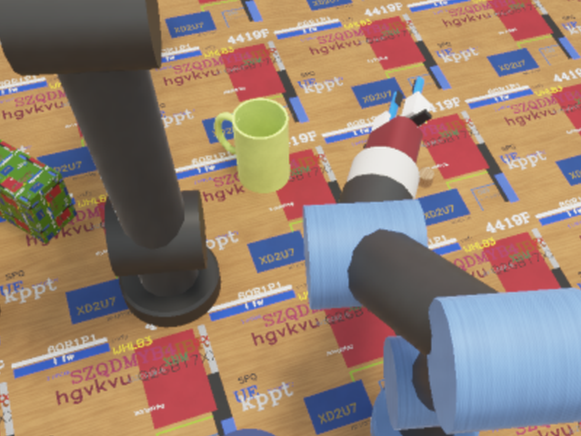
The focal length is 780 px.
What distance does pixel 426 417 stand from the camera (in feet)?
2.537

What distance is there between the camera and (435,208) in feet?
3.696

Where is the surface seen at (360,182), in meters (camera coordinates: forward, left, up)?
(0.749, -0.068, 0.034)

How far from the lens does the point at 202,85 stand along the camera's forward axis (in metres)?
1.281

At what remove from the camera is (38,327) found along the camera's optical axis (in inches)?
40.19

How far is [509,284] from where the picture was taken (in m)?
1.046

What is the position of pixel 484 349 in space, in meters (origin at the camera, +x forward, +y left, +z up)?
(0.505, -0.128, -0.087)

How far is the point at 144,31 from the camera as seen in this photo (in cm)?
59.4

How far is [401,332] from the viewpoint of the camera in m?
0.623

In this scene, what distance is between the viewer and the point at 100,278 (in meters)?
1.064

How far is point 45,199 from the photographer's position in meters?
1.056

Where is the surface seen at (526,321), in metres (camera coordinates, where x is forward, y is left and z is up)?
(0.516, -0.160, -0.070)
